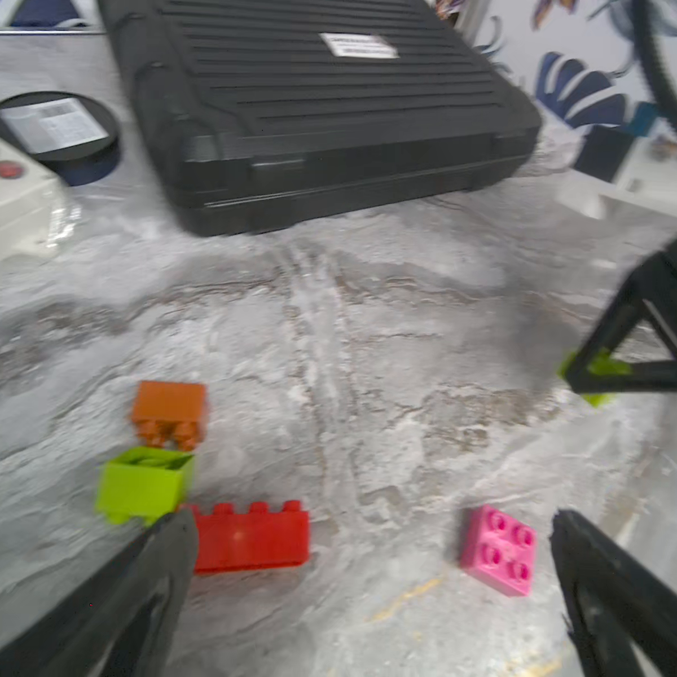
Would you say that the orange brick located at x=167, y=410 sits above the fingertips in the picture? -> Yes.
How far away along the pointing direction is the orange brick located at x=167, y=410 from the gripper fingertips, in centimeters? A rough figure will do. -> 9 centimeters.
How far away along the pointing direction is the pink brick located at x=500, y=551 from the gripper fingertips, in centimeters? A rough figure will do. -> 7 centimeters.
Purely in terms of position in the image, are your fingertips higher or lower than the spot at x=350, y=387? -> Lower.
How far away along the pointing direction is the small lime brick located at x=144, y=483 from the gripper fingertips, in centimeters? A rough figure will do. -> 6 centimeters.
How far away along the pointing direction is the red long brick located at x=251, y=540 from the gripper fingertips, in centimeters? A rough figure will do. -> 5 centimeters.
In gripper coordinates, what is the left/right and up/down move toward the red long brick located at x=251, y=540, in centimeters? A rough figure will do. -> 5 centimeters left; 7 centimeters down.
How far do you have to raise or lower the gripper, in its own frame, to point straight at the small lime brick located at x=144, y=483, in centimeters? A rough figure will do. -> 5 centimeters down.
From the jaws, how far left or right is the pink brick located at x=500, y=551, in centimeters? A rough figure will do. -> 7 centimeters right.
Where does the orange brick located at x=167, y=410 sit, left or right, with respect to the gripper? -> Left.
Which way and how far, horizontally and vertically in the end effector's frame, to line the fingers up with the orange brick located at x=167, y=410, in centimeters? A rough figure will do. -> 10 centimeters left; 3 centimeters down.
